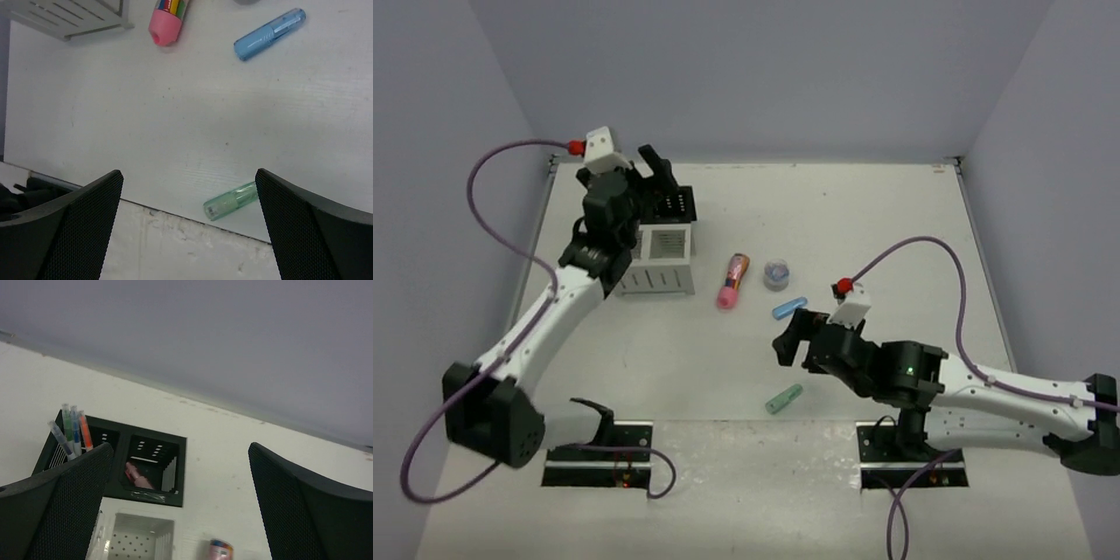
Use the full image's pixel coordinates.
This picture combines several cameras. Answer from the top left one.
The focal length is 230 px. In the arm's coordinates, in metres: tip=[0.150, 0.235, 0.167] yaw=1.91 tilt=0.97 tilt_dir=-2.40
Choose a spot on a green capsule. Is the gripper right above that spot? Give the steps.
Green capsule: at (230, 201)
Going straight down, the gripper lands at: (252, 156)
Error right in the image ≈ -0.024 m
Error up in the image ≈ -0.056 m
Image right, in the arm's axes = (cos(yaw), sin(yaw)) = (cos(1.91), sin(1.91)) = (-0.333, 0.943)
Image up, in the arm's axes = (-sin(yaw), cos(yaw)) = (-0.943, -0.333)
Move = error right × image right + error up × image up = -0.024 × (-0.333, 0.943) + (-0.056) × (-0.943, -0.333) = (0.061, -0.004) m
Goal = tip + move = (0.150, 0.235) + (0.061, -0.004) = (0.211, 0.231) m
Length of the move = √(0.061² + (-0.004)²) = 0.061 m
Lined up (within 0.02 m)? 0.061 ≥ 0.02, so no
